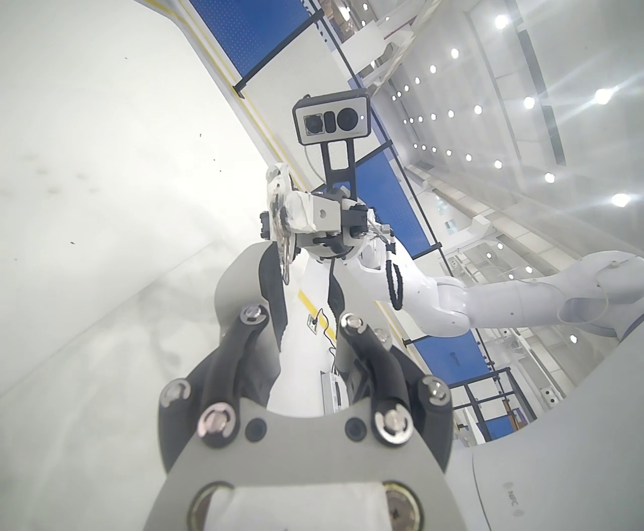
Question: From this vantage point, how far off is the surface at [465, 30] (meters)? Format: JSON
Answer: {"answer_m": 3.959}

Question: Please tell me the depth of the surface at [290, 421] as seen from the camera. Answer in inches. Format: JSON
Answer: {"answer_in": 2.4}

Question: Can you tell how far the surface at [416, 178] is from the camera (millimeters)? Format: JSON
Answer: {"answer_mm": 6561}

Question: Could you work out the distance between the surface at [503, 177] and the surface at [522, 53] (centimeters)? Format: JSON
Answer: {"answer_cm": 252.4}

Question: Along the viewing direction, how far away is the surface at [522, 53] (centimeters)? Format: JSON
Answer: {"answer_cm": 330.1}

